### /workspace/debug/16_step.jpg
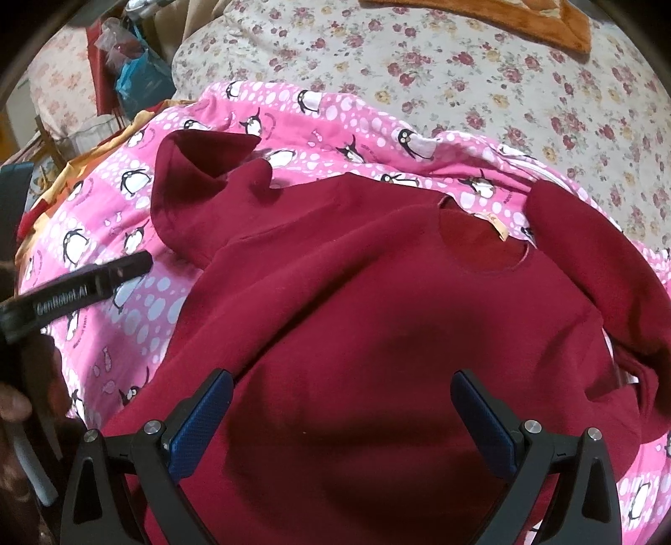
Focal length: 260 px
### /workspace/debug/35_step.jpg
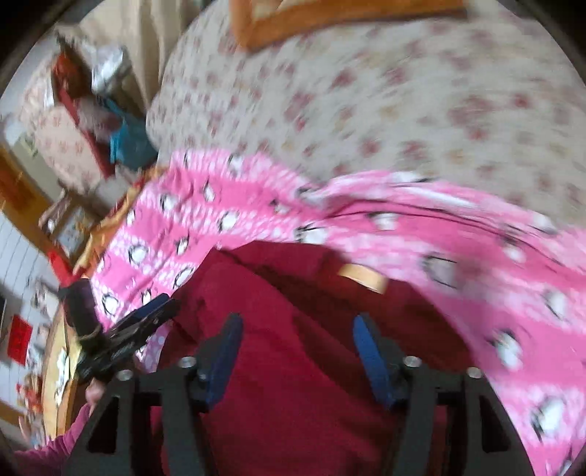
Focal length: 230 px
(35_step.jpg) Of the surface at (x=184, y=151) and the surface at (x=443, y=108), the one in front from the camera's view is the surface at (x=443, y=108).
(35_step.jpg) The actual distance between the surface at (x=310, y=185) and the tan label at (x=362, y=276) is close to 0.14 metres.
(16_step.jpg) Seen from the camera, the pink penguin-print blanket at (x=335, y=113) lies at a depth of 0.30 metres.
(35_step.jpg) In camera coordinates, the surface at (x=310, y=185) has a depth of 0.30 metres.
